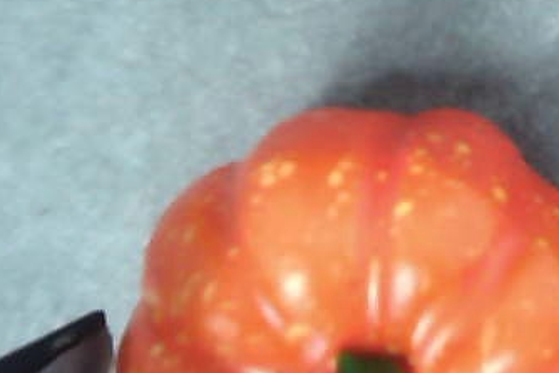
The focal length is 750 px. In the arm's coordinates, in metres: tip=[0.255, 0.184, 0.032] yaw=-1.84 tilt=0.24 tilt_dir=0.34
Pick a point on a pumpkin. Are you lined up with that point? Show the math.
Pumpkin: pixel (369, 330)
Where the gripper would land: (377, 332)
Offset right in the image ≈ 0.003 m
Offset up in the image ≈ 0.014 m
Image right, in the arm's axes = (cos(yaw), sin(yaw)) = (cos(-1.84), sin(-1.84)) = (-0.266, -0.964)
Image up, in the arm's axes = (-sin(yaw), cos(yaw)) = (0.964, -0.266)
Move = offset right × image right + offset up × image up = 0.003 × (-0.266, -0.964) + 0.014 × (0.964, -0.266) = (0.013, -0.007) m
Target = tip + move = (0.255, 0.184) + (0.013, -0.007) = (0.268, 0.177) m
Length of the move = √(0.013² + (-0.007)²) = 0.015 m
Lined up (within 0.02 m)? 0.015 < 0.02, so yes
